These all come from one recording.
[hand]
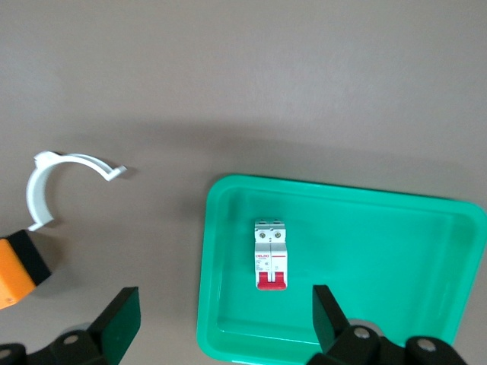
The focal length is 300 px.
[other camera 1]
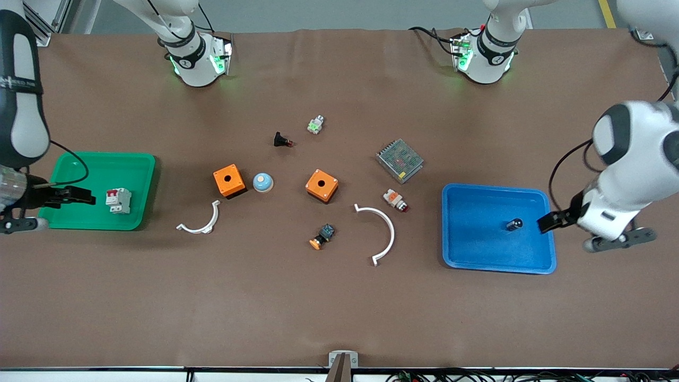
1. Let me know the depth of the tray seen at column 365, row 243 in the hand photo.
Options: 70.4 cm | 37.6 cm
37.6 cm
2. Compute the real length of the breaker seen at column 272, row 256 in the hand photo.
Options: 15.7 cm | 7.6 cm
7.6 cm
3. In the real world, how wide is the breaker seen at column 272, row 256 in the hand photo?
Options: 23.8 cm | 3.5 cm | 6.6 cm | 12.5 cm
3.5 cm
